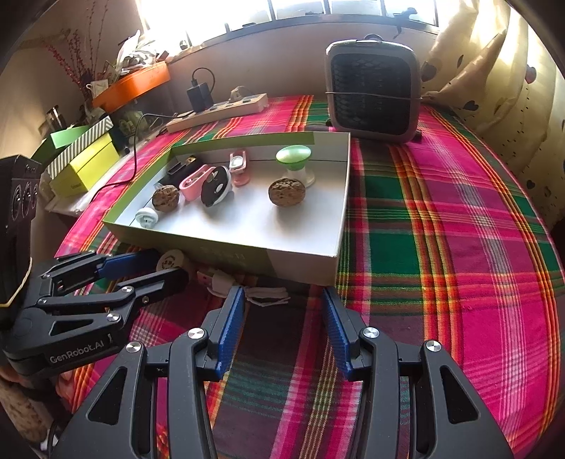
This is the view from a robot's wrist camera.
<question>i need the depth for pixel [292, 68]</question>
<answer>About 17.1 inches</answer>
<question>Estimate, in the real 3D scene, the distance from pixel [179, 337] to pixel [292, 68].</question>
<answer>About 23.6 inches</answer>
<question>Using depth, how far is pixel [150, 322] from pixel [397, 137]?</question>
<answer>About 12.4 inches</answer>
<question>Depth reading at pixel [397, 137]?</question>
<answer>About 8.4 inches</answer>
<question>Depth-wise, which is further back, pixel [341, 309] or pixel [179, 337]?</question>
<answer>Pixel [341, 309]</answer>
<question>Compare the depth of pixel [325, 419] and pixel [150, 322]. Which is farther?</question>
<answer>Pixel [150, 322]</answer>
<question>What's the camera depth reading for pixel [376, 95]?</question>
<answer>About 7.4 inches</answer>
